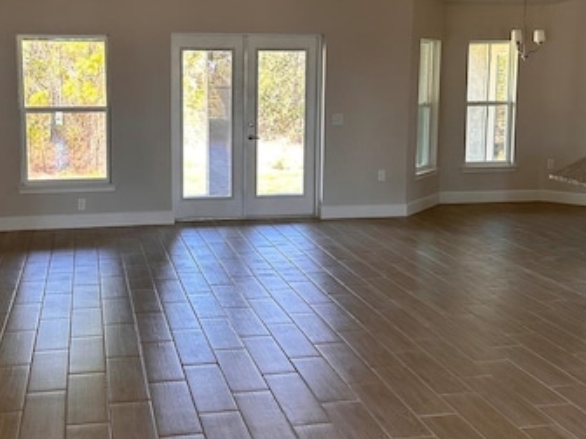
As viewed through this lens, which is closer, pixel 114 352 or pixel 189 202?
pixel 114 352

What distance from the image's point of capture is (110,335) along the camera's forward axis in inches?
150

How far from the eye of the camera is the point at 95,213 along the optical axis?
6451 mm

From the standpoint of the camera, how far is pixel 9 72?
5941 mm

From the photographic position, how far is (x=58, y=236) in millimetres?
6089

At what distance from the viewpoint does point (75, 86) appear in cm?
617

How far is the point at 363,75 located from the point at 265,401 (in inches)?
177

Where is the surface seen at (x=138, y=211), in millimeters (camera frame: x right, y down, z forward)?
(-1527, -79, 6580)

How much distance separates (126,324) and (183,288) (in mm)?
766

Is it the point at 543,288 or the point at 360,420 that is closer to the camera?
the point at 360,420

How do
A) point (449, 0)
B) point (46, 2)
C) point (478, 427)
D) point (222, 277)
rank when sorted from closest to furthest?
point (478, 427) < point (222, 277) < point (46, 2) < point (449, 0)

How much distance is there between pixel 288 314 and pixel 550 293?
187 cm

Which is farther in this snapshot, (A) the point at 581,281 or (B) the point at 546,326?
(A) the point at 581,281

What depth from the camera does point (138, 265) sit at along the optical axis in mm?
5203

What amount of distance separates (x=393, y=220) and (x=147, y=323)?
374 cm

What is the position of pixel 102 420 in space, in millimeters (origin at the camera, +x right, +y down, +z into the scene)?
(-814, 848, 2892)

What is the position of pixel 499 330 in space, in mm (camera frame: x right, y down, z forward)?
(1182, 628, 4138)

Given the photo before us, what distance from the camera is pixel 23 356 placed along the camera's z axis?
3.49m

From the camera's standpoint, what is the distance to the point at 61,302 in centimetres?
433

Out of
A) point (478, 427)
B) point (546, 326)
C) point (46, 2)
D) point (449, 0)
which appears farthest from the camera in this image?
point (449, 0)

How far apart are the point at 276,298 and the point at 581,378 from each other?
6.05 ft

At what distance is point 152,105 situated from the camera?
6.38 metres

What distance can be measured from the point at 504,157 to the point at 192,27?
4.22 meters
